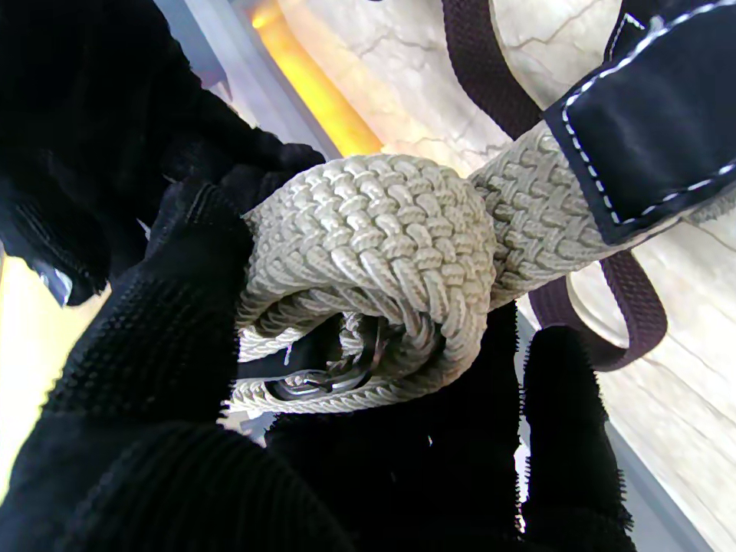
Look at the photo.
| farther from lens, pixel (75, 317) or the roll @ (372, 253) | Pixel (75, 317) |
| pixel (709, 435) behind pixel (35, 135) (depth) | 14.0 centimeters |
| range to pixel (449, 100) | 35.8 centimeters |
